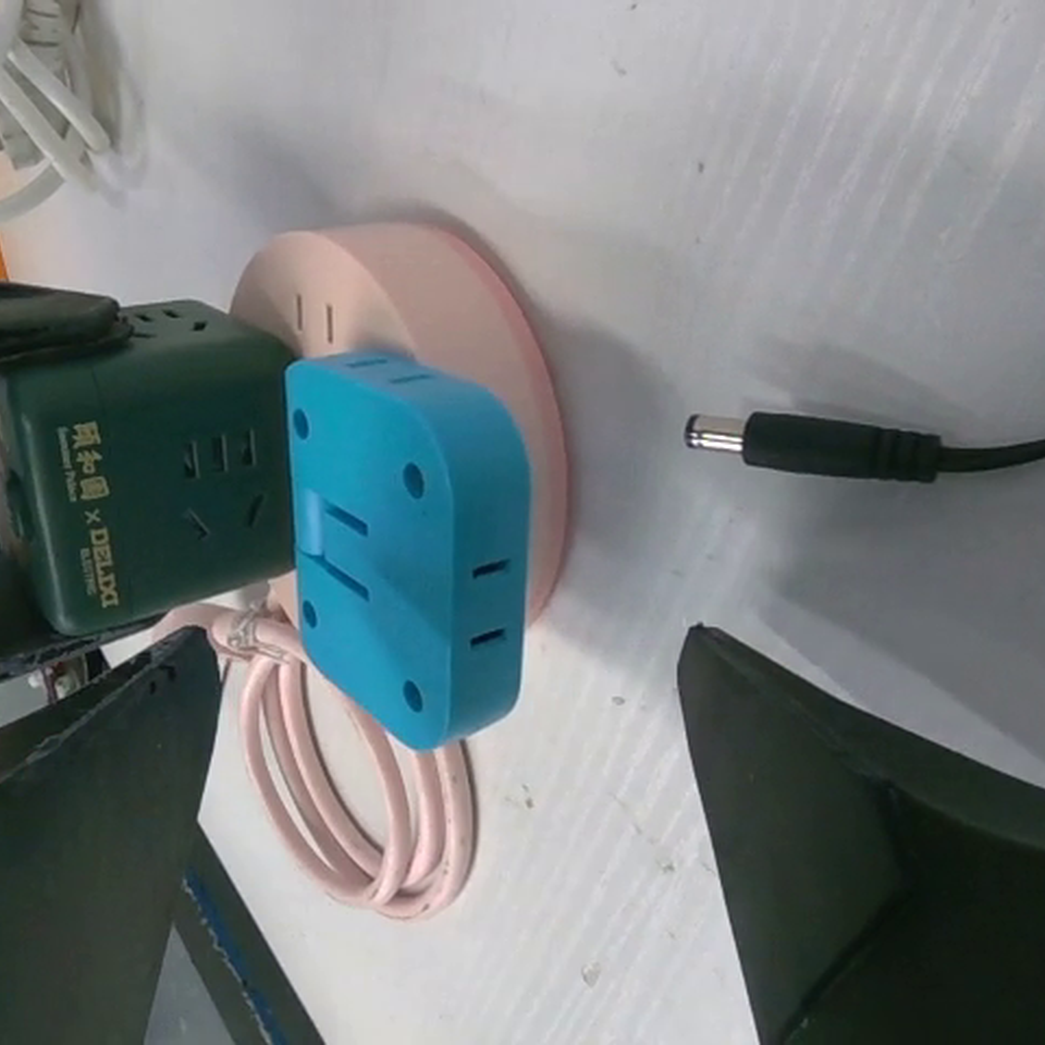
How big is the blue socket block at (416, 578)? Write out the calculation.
Physical size ≈ 6.8 cm
Opposite edges: (403, 359), (427, 748)
Apparent size = sqrt((427 - 403)^2 + (748 - 359)^2) = 390 px
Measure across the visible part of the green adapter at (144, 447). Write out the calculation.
Physical size ≈ 5.3 cm
Opposite edges: (121, 348), (180, 601)
Apparent size = sqrt((180 - 121)^2 + (601 - 348)^2) = 260 px
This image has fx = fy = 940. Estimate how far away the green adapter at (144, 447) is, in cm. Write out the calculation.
Distance = focal length * physical size / apparent size = 940 * 5.3 / 260 = 19.2 cm
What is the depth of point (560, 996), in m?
0.227
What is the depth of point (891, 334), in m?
0.128
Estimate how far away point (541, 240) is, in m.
0.178
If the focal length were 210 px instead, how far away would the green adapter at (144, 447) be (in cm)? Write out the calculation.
Distance = focal length * physical size / apparent size = 210 * 5.3 / 260 = 4.3 cm
